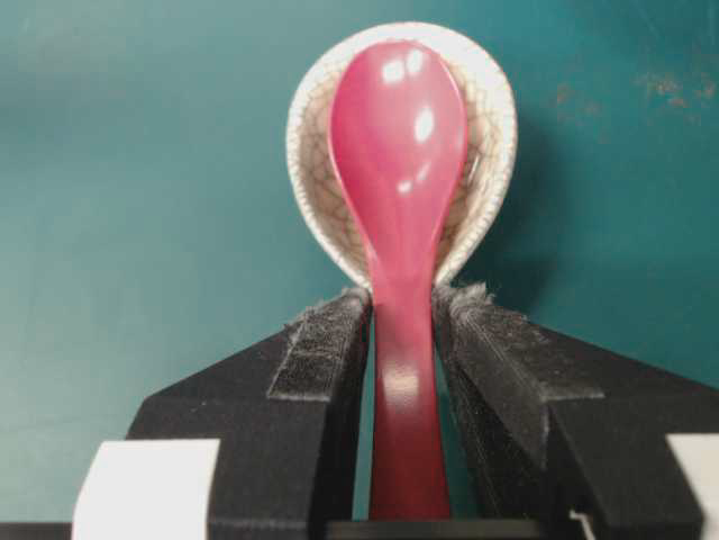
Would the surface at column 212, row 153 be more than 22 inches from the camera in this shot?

no

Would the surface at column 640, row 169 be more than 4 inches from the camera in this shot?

yes

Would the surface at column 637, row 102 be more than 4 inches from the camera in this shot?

yes

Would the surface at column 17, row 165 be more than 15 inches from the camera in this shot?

no

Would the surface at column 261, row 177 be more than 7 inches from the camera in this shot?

yes

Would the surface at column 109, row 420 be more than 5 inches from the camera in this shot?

yes

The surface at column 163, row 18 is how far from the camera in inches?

The depth is 10.9 inches.

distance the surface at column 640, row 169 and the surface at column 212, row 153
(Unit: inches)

5.3 inches or so.

